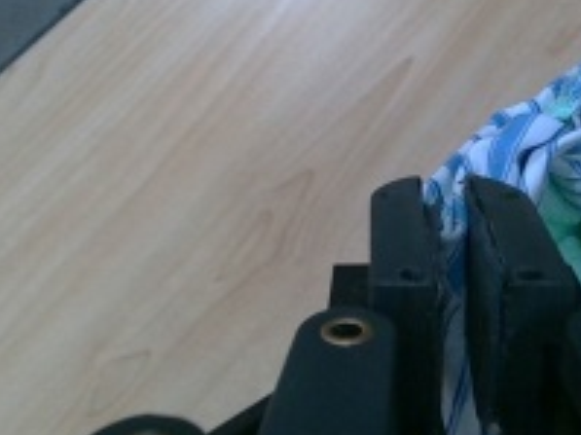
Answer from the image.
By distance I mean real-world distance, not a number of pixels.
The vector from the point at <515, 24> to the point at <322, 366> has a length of 25.8 centimeters.
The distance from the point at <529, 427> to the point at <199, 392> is 18.8 centimeters.
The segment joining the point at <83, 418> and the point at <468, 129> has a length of 19.3 centimeters.
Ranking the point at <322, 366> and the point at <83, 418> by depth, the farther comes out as the point at <83, 418>.
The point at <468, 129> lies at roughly 26.3 centimeters from the camera.
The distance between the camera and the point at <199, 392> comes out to 25.0 centimeters.
